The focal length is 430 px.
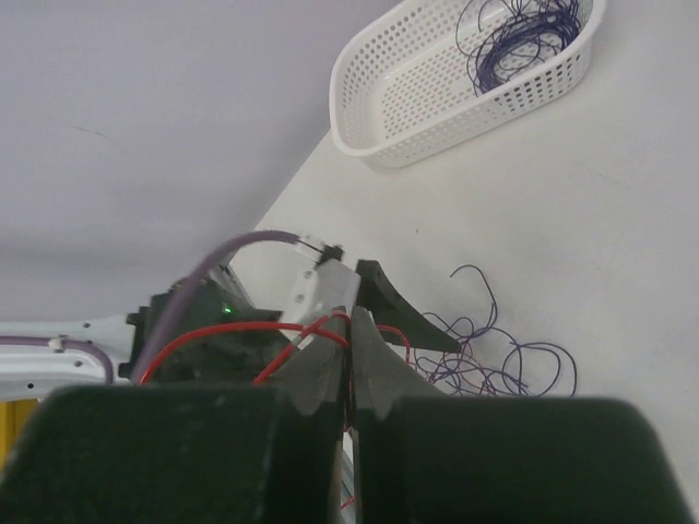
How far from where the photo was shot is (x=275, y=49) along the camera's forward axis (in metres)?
0.692

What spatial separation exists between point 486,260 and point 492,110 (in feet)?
0.596

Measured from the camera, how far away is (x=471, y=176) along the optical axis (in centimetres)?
55.9

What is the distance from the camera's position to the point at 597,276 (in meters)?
0.434

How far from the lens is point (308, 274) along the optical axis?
274mm

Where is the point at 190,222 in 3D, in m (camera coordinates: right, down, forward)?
(-0.295, -0.084, 0.784)

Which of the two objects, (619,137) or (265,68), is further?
(265,68)

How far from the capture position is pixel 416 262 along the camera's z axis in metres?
0.566

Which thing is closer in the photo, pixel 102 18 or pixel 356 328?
pixel 356 328

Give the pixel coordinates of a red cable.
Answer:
[235,326]

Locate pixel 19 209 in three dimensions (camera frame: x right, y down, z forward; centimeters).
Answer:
(-48.8, -8.7, 62.0)

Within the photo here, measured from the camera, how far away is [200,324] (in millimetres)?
289

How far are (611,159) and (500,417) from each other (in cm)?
52.7

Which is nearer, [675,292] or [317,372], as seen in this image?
[317,372]

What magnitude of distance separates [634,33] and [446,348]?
43.4cm

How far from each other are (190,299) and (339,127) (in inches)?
16.01

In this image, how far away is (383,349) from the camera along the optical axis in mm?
102

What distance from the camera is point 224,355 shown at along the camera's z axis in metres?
0.300
